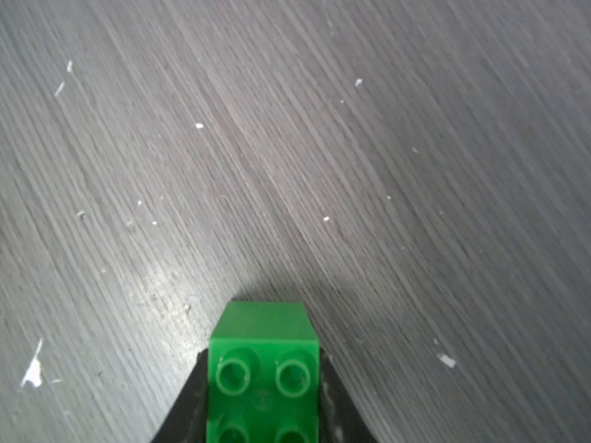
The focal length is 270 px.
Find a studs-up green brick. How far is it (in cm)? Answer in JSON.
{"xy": [264, 341], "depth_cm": 7.7}
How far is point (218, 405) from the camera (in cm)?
7.5
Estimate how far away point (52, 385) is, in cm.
11.6
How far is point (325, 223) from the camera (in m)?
0.11
